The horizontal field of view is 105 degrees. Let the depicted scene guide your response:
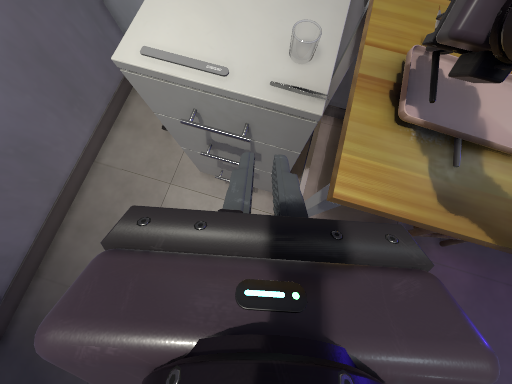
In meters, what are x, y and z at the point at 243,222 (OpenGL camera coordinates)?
(-0.005, -0.012, -0.075)

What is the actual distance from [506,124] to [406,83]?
0.166m

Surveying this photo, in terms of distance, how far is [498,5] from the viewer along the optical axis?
0.159 metres

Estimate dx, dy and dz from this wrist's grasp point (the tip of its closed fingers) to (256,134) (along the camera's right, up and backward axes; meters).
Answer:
(-0.005, 0.121, -0.326)

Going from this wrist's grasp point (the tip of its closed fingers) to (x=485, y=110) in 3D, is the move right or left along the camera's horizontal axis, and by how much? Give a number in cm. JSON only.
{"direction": "right", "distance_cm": 34.0}

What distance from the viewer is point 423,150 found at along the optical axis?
0.288m

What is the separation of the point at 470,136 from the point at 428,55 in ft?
0.472

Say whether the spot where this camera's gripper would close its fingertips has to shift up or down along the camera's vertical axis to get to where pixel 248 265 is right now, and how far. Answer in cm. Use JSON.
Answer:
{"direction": "down", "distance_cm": 4.5}

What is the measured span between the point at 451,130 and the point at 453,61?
0.419 feet

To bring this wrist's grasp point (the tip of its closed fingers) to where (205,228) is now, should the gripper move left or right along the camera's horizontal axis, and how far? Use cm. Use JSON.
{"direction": "left", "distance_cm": 2.5}

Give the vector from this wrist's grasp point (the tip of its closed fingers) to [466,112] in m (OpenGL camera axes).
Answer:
(0.307, 0.095, -0.129)

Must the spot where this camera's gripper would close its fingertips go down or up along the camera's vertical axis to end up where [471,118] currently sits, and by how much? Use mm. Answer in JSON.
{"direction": "up", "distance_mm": 86}

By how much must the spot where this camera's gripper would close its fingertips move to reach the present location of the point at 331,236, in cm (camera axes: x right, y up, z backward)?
(2.1, -3.9, 9.0)

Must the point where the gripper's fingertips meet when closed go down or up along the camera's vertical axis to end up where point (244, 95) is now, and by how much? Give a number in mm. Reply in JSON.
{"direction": "up", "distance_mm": 157}

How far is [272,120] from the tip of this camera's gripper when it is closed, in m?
0.284

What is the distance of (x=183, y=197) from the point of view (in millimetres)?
1026

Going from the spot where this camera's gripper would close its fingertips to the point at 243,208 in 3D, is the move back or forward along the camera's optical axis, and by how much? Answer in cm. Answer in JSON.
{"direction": "back", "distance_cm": 6.1}

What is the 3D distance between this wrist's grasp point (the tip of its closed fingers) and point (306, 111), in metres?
0.248

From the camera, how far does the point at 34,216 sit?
0.864m

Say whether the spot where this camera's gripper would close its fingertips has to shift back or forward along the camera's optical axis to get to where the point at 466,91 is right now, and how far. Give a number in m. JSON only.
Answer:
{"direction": "forward", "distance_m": 0.138}
